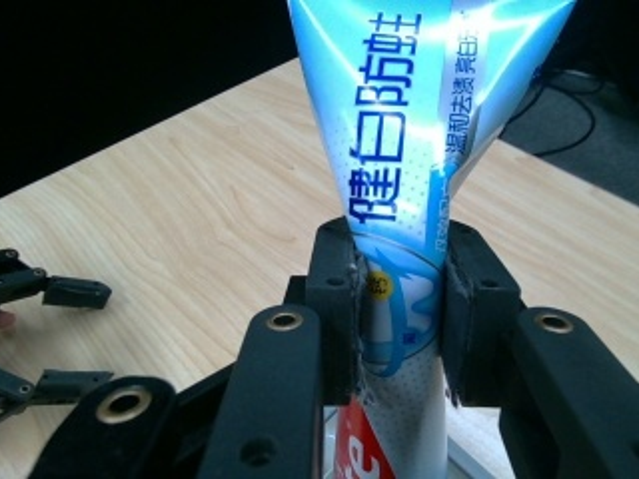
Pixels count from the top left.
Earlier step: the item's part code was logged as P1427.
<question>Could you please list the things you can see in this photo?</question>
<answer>I can see a blue and white tube, a black gripper holding it, part of another black gripper, a light wooden table, and some dark cables on the floor.</answer>
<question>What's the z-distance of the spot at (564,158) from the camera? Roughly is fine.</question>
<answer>1344 millimeters</answer>
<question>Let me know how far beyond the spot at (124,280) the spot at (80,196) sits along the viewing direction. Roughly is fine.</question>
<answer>69 millimeters</answer>
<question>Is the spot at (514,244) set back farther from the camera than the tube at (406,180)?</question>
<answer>yes</answer>
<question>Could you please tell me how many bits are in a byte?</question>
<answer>There are eight bits in a byte.</answer>
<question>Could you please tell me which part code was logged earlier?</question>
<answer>The part code logged earlier was P1427.</answer>
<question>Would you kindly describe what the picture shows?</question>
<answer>A black gripper squeezes a blue and white tube with Chinese lettering above a light wood-grain table, while part of another black gripper is visible at the left.</answer>
